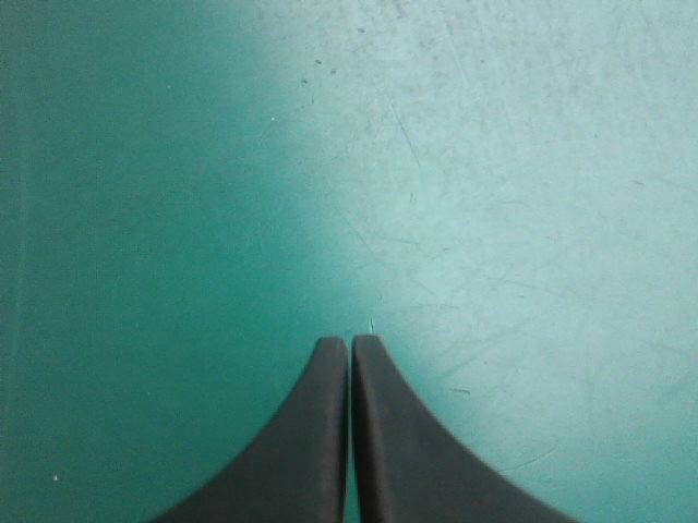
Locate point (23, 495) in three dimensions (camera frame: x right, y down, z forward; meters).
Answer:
(-0.151, 0.123, 0.256)

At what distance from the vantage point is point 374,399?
0.290 ft

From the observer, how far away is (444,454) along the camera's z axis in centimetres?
7.3

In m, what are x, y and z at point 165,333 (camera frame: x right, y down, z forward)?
(-0.088, 0.049, 0.266)

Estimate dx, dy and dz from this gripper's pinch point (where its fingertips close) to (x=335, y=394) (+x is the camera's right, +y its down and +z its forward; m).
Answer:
(-0.003, -0.005, -0.029)

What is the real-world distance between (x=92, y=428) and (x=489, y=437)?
0.186 m

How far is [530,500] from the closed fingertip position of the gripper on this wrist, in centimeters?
6.1

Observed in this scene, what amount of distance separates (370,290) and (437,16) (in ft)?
0.490

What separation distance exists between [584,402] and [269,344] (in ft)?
0.480

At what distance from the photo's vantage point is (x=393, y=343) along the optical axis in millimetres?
256

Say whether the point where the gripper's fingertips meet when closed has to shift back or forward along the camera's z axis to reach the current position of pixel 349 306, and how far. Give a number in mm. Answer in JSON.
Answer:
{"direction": "forward", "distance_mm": 141}

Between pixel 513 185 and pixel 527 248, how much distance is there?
32 mm

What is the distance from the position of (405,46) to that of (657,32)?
12.6 centimetres

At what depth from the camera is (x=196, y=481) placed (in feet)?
0.823

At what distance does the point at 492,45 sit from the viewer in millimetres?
282

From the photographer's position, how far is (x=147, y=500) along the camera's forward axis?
25.1 cm

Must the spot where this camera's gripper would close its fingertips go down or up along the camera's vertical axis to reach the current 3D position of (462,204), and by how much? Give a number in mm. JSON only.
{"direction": "up", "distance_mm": 47}

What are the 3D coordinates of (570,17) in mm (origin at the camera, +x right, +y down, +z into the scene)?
(117, -112, 281)

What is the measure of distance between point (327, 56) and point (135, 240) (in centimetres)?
13.9

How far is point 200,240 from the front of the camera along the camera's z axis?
27.4 cm

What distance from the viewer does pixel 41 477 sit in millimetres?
257

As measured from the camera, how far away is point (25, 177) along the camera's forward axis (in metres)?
0.290
